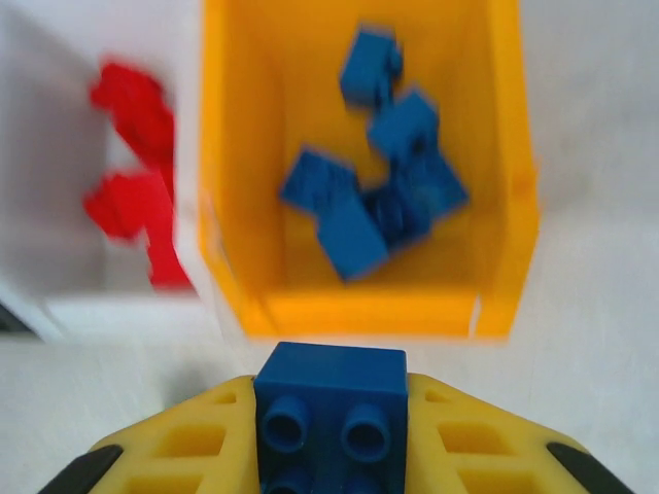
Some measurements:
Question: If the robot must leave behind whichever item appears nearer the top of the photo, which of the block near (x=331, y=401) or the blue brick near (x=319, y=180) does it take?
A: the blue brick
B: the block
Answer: B

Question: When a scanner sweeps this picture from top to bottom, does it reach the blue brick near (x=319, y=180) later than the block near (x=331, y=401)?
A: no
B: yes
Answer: A

